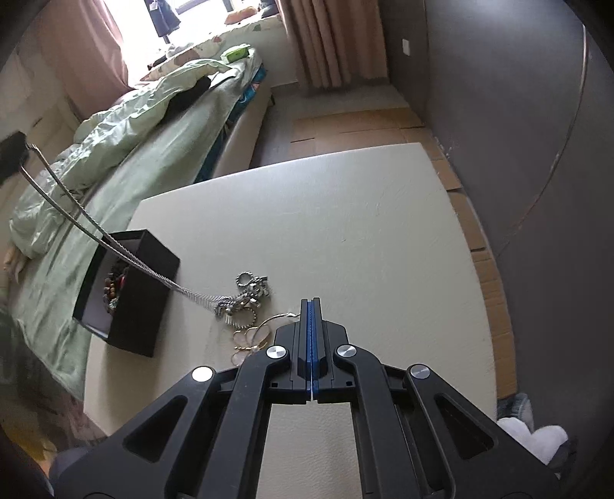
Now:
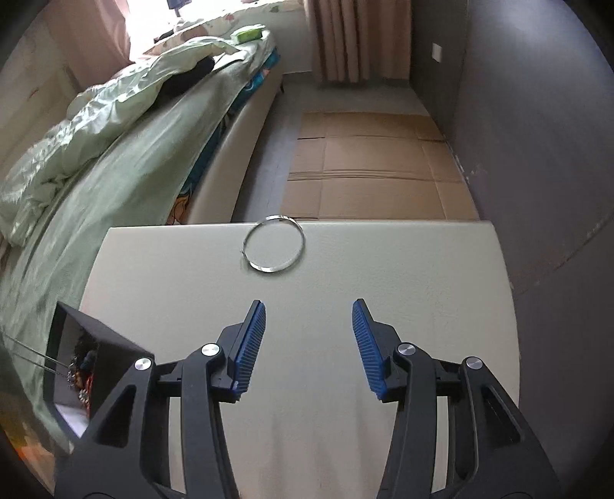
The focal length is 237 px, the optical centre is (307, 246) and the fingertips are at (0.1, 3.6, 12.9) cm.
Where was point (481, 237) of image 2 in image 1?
[418, 153]
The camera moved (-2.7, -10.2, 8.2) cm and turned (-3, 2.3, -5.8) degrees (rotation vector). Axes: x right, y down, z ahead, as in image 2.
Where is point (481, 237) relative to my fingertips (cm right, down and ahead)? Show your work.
Match in image 1: (418, 153)
Lens distortion: too large to triangulate
Estimated depth ≈ 15.6 cm
Right of the camera ≈ 14.2 cm
Down from the camera ≈ -0.7 cm
Offset = (right, down, depth) - fingertips = (14.2, -0.7, 15.6) - (0.1, 3.6, 12.9) = (14.1, -4.3, 2.7) cm
Would closing now pinch that exact spot? no
